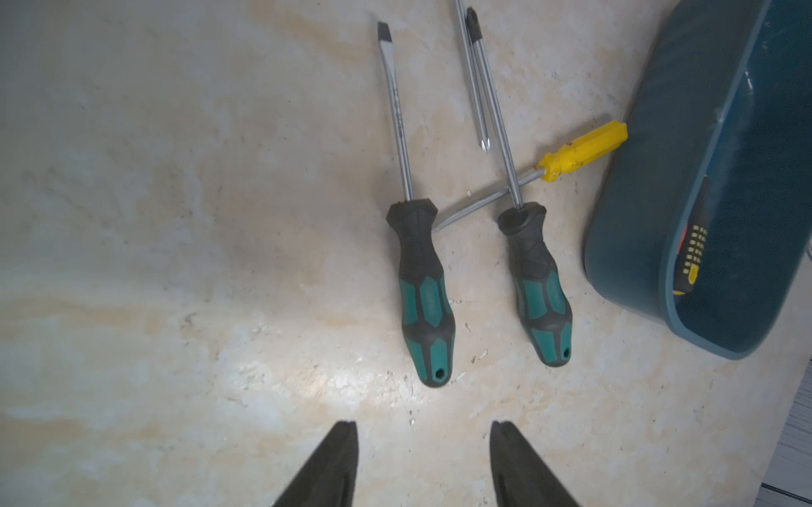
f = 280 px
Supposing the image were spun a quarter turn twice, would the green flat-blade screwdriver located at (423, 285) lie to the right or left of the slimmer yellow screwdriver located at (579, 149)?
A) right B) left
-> A
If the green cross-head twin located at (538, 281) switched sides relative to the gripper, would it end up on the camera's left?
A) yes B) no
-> A
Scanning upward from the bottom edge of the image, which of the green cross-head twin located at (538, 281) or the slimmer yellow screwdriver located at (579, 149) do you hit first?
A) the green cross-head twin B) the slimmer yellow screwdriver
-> A
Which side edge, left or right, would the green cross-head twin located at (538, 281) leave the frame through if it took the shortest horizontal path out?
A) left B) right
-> B
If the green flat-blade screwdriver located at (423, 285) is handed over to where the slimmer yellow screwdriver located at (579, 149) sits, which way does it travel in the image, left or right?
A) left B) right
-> B
